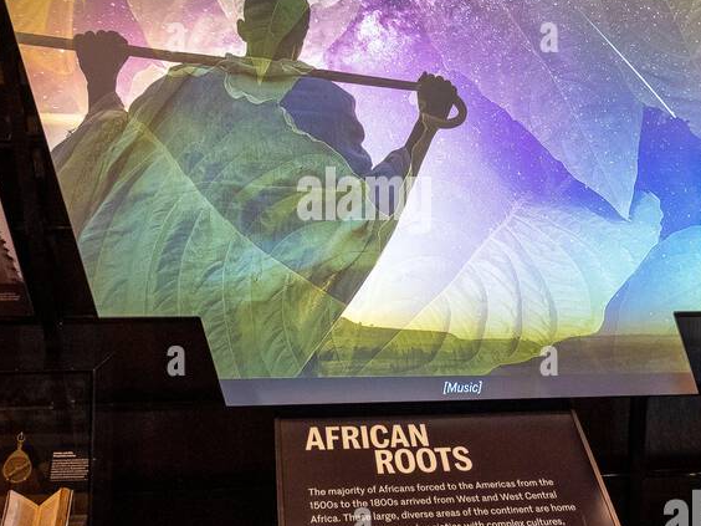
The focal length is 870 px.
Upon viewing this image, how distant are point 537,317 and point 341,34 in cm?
121

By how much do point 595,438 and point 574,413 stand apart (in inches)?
21.5

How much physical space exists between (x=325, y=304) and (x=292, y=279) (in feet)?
0.46

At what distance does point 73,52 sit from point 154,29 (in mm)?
275

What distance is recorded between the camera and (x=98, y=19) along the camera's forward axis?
2.88m

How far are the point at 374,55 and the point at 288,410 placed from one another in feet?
4.17

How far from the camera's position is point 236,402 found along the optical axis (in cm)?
292

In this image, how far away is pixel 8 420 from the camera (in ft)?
8.06

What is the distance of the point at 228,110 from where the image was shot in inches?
116

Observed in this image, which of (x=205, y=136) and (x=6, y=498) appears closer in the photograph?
(x=6, y=498)

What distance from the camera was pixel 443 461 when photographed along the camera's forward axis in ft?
8.69

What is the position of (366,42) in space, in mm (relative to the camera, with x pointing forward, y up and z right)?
(3027, 771, 56)

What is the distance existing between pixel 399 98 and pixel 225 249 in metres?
0.81

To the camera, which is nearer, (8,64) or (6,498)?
(6,498)

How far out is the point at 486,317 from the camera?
304 centimetres

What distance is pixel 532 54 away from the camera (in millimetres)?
3117

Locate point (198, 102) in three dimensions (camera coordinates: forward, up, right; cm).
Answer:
(293, 54, -51)

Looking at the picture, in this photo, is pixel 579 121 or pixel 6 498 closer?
pixel 6 498

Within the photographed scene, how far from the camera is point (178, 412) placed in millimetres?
3130

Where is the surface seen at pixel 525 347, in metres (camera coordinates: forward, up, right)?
(3.05, -0.30, 0.62)

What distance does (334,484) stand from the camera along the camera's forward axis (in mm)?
2543
